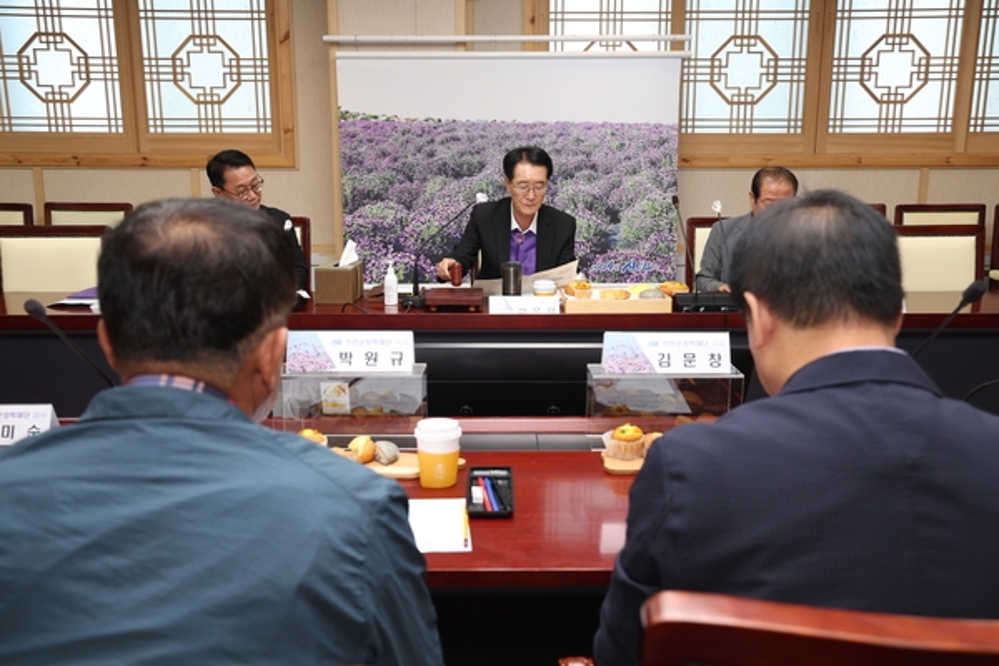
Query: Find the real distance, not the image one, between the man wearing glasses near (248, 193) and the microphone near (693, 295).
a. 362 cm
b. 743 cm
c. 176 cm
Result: c
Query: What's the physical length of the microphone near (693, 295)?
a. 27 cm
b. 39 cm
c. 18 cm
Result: b
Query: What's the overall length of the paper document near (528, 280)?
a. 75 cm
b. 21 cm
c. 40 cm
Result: c
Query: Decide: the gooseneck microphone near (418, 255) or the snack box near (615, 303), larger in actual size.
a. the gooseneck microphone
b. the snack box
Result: a
